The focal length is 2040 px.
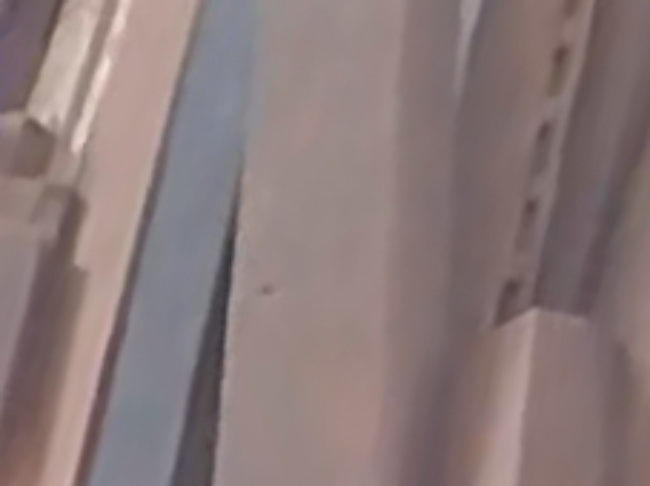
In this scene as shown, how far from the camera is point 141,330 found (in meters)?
1.42

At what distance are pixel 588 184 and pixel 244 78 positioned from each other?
0.26 meters

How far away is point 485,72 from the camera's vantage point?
139.5cm

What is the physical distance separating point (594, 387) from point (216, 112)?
34.3cm

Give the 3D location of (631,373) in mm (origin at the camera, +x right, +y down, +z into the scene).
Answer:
(195, 83, 1296)

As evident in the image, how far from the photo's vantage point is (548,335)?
1.29 metres

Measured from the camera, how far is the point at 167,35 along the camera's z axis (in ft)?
5.00

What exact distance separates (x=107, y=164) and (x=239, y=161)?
0.15 m

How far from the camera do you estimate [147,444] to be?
1395mm

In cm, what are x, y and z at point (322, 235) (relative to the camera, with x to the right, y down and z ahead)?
(-0.2, -0.5, 137.4)

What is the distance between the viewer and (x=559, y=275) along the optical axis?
1349 millimetres

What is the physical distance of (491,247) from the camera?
1364 mm

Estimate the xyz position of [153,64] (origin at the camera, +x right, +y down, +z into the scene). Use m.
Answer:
(-0.128, -0.133, 1.520)

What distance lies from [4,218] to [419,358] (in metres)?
0.38

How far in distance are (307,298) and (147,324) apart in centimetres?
13.1

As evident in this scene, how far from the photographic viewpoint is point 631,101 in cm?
135.5

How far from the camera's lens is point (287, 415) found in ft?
4.41
